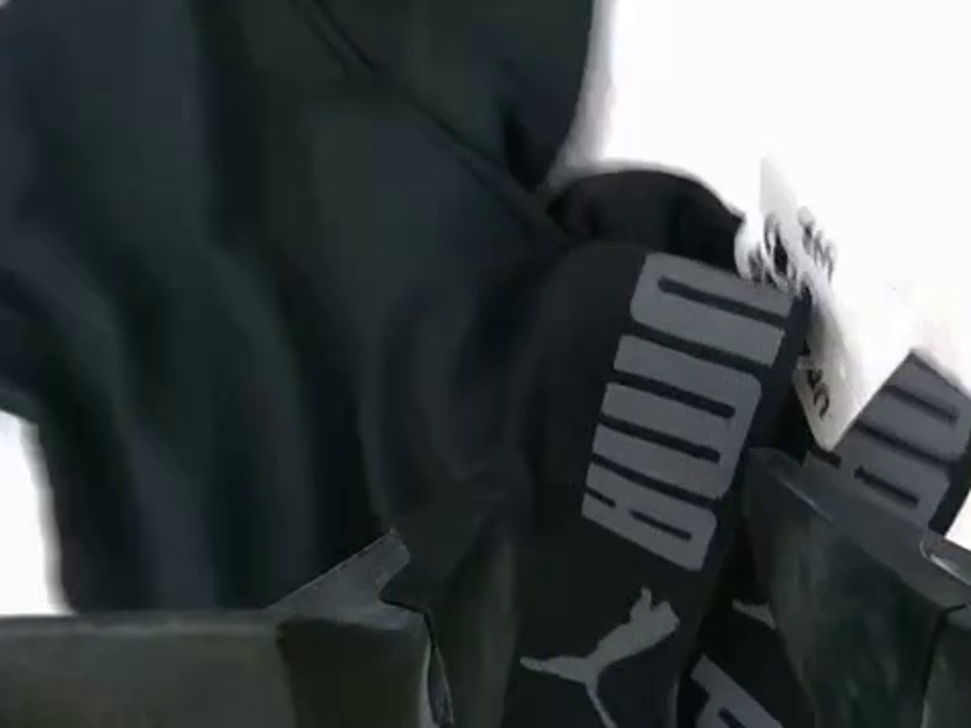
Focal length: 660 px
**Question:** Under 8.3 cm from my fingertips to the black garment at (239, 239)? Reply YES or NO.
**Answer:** NO.

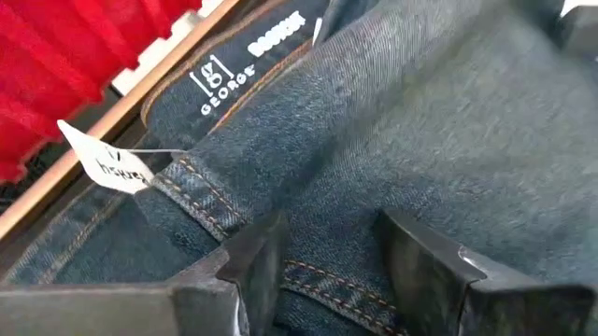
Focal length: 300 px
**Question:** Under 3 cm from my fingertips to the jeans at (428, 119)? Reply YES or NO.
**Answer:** NO.

